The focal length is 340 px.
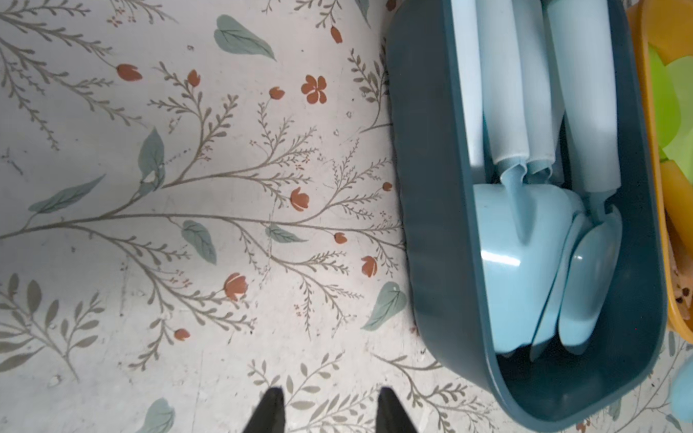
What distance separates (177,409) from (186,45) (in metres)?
0.159

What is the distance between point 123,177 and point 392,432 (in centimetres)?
14.2

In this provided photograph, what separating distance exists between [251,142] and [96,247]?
8.2cm

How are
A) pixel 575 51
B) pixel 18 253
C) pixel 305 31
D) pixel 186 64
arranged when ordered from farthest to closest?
pixel 575 51
pixel 305 31
pixel 186 64
pixel 18 253

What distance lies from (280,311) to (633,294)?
21.1 cm

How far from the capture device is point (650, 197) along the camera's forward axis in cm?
21.8

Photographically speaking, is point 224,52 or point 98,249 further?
point 224,52

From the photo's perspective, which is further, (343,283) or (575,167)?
(575,167)

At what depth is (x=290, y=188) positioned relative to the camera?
0.602 ft

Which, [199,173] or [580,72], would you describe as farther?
[580,72]

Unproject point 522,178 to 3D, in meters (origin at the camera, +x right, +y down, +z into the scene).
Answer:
(0.094, -0.019, 0.191)

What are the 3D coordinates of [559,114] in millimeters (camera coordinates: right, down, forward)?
(130, -59, 218)

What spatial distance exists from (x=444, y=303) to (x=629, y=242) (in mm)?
137

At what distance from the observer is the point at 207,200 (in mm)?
162

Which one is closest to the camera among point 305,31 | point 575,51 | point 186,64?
point 186,64

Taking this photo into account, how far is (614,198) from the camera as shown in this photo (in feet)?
0.752

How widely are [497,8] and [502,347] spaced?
0.170m

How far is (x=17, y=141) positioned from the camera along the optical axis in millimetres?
129

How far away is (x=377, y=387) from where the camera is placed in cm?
20.1

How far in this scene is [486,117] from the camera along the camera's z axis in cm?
19.1

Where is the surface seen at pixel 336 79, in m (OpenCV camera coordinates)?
(-0.007, -0.075, 0.201)

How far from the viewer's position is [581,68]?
0.215m

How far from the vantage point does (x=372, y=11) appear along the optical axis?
0.217 metres
